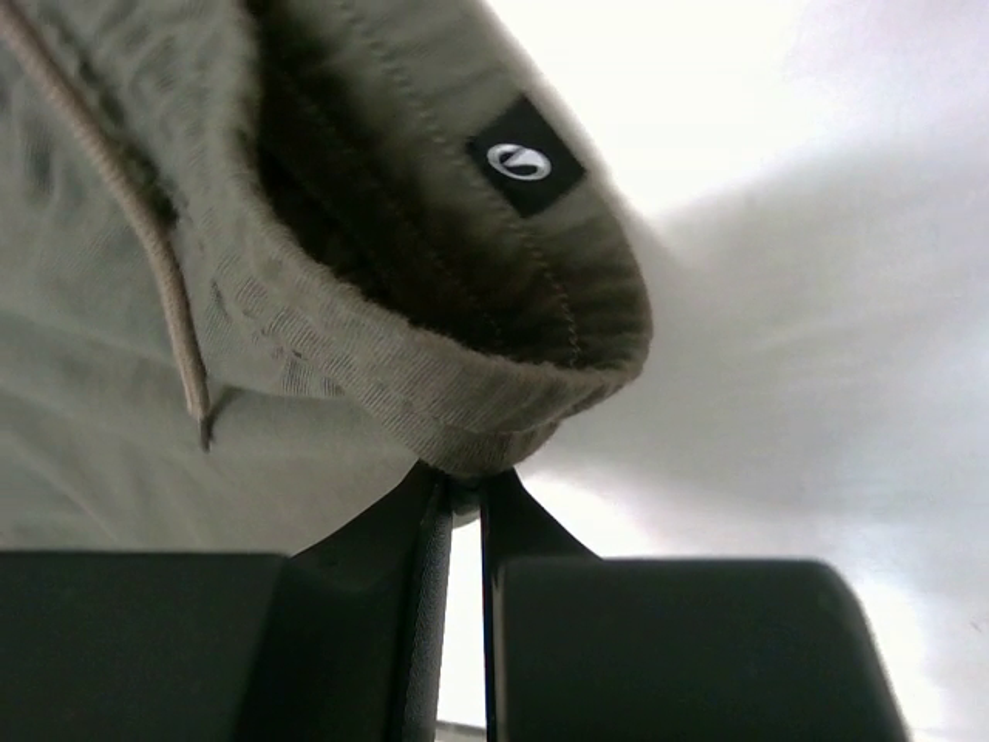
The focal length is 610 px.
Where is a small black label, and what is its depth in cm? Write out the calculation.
Location: (523, 158)
Opposite edges: (494, 122), (557, 200)
Span in pixels = sqrt((557 - 494)**2 + (200 - 122)**2) = 100 px
Physical span ~ 1.8 cm
Distance from the camera = focal length * physical span / span in pixels = 610 * 1.8 / 100 = 11.0 cm
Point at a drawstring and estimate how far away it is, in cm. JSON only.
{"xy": [25, 45], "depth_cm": 13.2}
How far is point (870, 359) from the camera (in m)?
0.111
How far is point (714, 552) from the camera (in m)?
0.160
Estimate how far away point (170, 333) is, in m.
0.170
